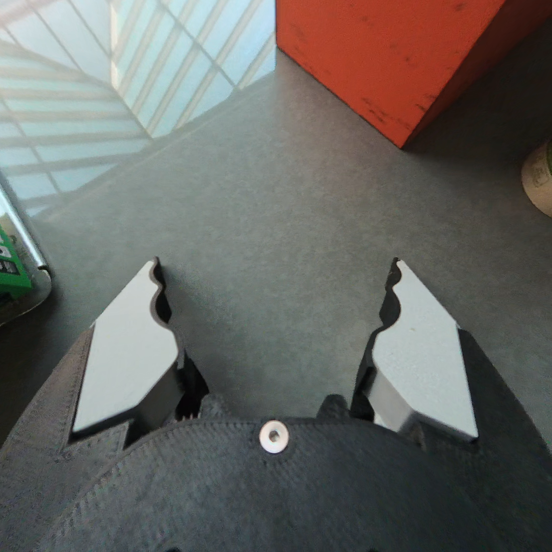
### i need the depth for the surface at (6, 378)
~0.132 meters

### Please tell me whether the surface at (245, 371) or the surface at (221, 184) is farther from the camera.
The surface at (221, 184)

### Tell me how far into the scene the surface at (39, 375) sits, measured from the camera.
~0.132 meters

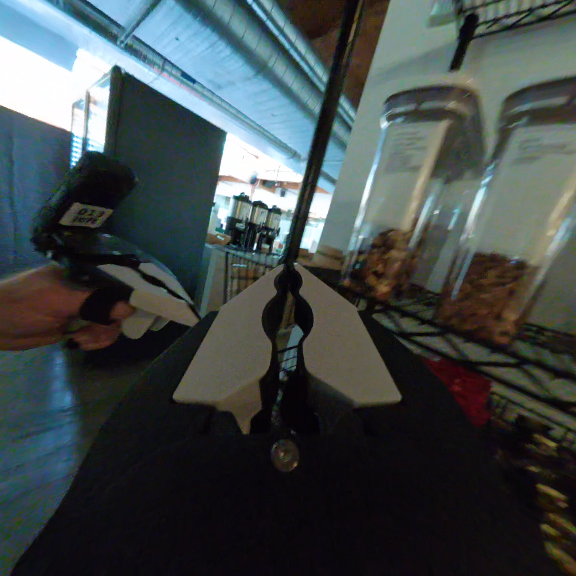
### i need the depth for the surface at (133, 23)
~1.755 meters

### Please tell me whether the surface at (556, 17) or the surface at (93, 351) is farther from the camera.
The surface at (93, 351)

### Tell me how far into the scene the surface at (364, 211) sits, measured from the camera.
~0.312 meters

